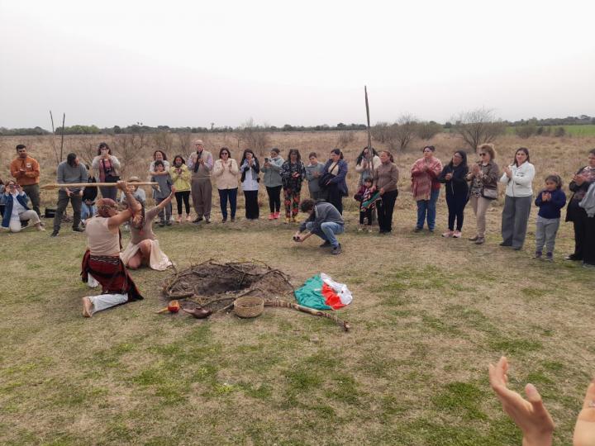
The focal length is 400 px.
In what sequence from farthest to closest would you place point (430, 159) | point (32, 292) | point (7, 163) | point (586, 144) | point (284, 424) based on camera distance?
1. point (586, 144)
2. point (7, 163)
3. point (430, 159)
4. point (32, 292)
5. point (284, 424)

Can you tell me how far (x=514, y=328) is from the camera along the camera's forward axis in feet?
13.9

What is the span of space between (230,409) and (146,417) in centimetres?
62

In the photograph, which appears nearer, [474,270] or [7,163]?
[474,270]

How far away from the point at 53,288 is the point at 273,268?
315cm

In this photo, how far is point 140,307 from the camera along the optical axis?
4953 mm

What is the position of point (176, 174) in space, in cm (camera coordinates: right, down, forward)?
(-273, -109, 900)

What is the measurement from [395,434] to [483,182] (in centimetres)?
562

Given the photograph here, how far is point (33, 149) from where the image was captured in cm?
2784

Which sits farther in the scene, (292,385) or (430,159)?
(430,159)

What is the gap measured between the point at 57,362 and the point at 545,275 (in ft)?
20.3

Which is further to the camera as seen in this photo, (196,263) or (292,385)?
(196,263)

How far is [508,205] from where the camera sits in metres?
6.98

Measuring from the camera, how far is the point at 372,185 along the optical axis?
8.31m

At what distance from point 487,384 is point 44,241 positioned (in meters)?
8.23

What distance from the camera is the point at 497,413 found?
9.68 ft

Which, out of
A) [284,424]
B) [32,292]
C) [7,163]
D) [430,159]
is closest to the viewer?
[284,424]

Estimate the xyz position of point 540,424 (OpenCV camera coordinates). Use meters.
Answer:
(0.77, 0.64, 1.27)

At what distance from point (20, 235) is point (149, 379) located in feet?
22.7

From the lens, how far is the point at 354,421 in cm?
290

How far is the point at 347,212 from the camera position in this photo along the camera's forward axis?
10289mm

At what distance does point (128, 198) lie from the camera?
186 inches

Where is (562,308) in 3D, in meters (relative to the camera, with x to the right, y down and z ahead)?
(3.11, 1.00, 4.68)
